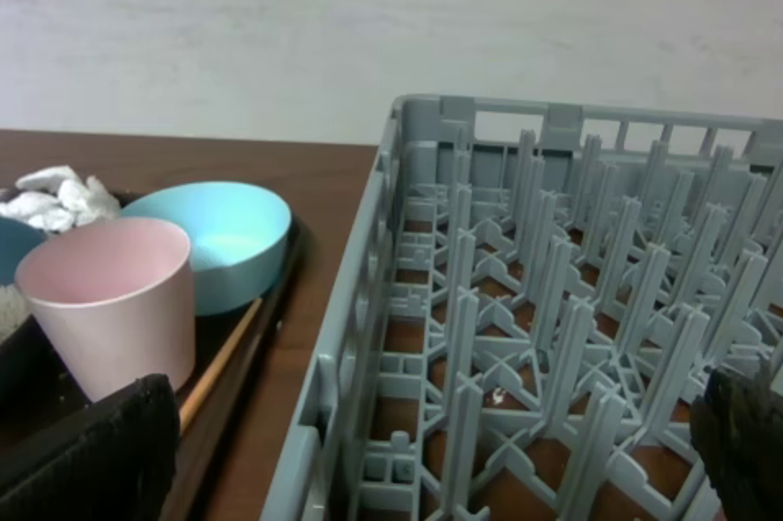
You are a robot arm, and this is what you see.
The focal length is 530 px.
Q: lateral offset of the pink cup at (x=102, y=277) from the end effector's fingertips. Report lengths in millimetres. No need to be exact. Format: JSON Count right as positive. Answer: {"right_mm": -178}
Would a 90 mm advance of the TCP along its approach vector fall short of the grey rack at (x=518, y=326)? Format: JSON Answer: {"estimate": true}
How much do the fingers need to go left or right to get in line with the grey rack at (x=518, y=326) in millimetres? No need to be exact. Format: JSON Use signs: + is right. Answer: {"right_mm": 56}
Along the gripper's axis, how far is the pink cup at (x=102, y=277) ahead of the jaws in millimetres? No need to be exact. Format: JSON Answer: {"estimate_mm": 176}
